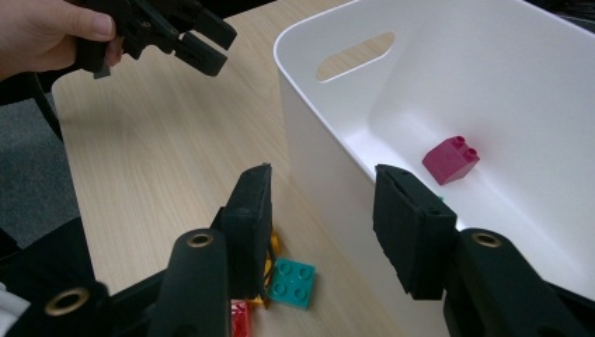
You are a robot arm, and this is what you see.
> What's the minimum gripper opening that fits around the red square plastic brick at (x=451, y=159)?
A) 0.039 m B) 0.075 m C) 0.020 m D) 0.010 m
A
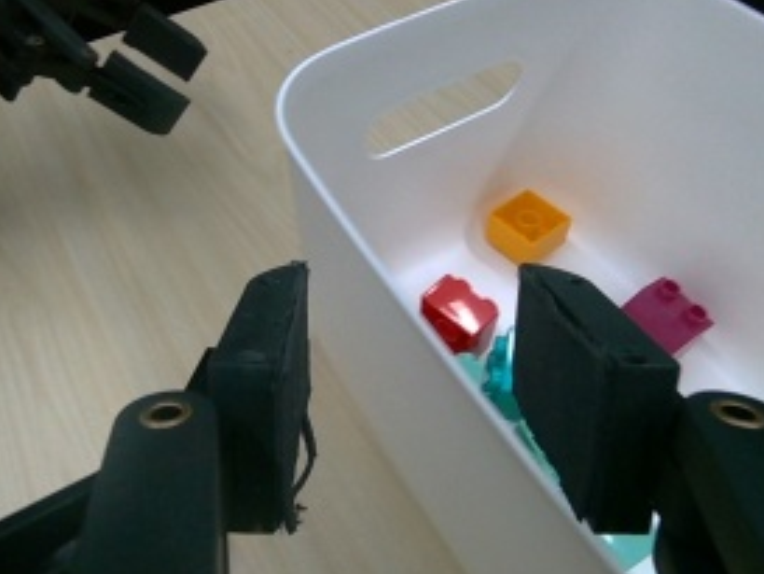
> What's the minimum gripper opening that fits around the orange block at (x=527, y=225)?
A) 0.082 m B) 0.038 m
B
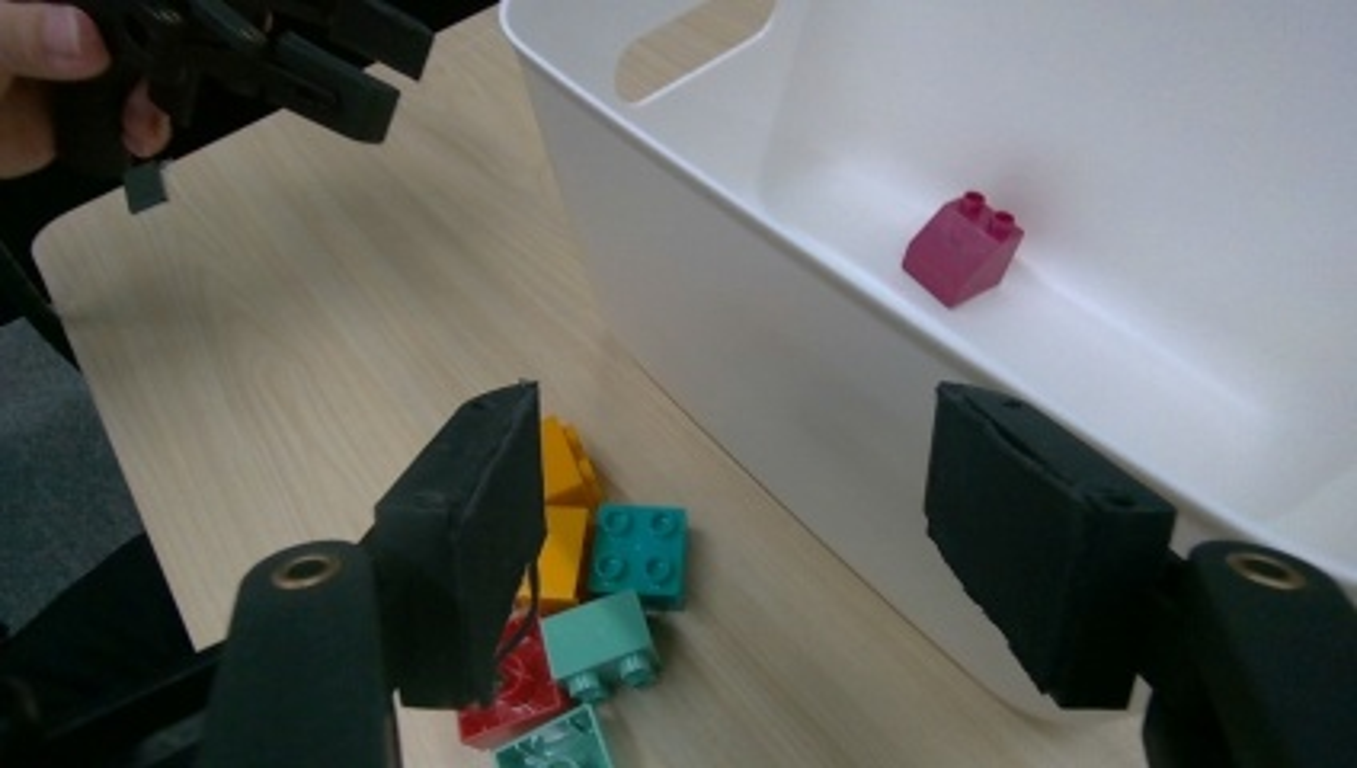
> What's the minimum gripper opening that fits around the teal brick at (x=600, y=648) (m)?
0.030 m
